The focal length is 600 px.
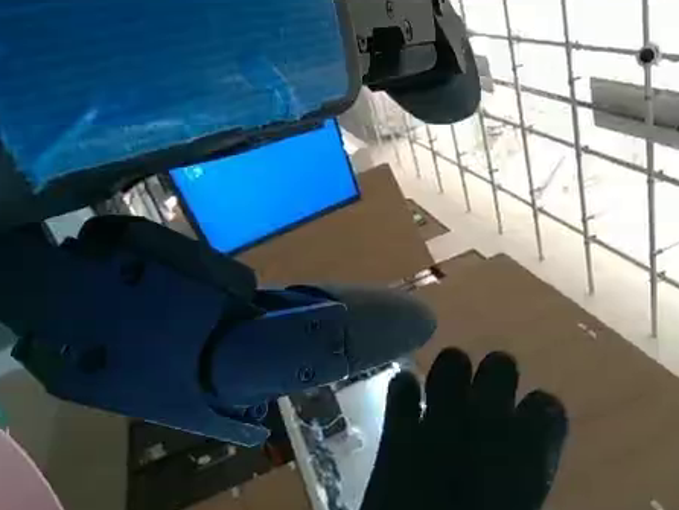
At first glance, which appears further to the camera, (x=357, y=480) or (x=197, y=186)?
(x=357, y=480)

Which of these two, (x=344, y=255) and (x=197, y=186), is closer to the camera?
(x=197, y=186)

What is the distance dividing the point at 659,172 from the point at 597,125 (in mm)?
438

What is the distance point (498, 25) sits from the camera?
379.7 centimetres

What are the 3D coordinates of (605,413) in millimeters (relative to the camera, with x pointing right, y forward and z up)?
(1088, 2374, -648)

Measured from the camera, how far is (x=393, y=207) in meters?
4.209

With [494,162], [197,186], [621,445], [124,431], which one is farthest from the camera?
[494,162]

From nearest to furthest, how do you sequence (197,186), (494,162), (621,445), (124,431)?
(197,186), (621,445), (124,431), (494,162)

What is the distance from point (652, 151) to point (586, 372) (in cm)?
114.6

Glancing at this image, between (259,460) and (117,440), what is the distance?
28.14 inches

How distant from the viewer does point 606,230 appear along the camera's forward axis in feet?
11.145

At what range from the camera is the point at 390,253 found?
3.988m

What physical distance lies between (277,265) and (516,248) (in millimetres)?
1660

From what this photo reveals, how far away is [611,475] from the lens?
212.1cm

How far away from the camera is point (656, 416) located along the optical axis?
2287mm

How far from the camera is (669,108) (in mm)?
2667

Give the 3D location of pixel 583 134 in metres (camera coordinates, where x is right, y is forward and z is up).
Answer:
(1.384, 3.342, 0.680)

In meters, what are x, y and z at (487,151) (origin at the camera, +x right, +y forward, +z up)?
(1.083, 4.335, 0.752)

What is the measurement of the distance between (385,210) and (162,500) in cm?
233.8

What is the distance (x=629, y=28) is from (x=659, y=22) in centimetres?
18.9

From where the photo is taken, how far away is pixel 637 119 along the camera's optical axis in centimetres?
288.0

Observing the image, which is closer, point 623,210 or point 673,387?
point 673,387

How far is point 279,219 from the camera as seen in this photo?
1.268 m
